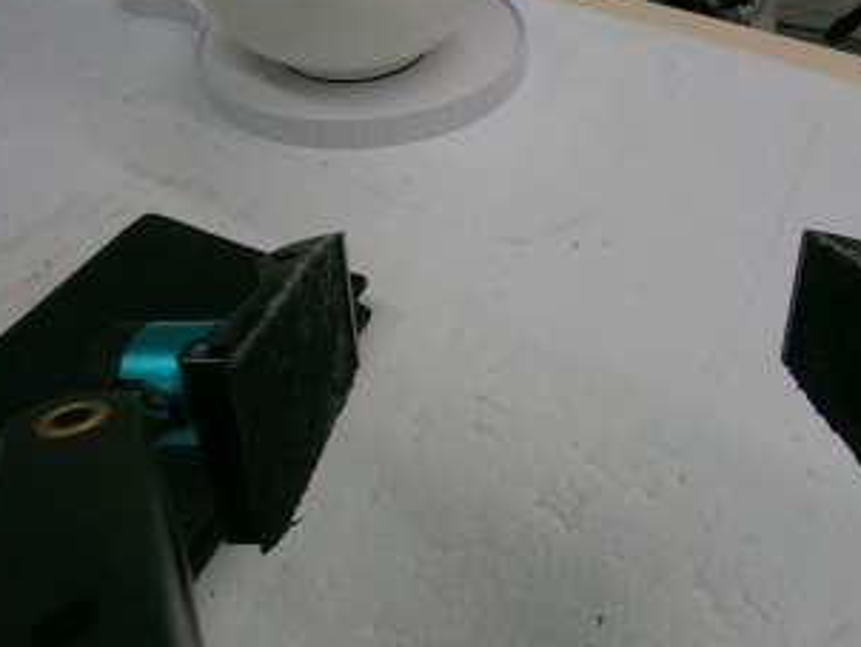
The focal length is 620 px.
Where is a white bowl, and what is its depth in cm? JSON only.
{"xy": [343, 21], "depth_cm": 24.4}
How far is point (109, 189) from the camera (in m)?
0.255
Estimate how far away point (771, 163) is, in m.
0.275
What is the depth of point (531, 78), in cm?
32.0
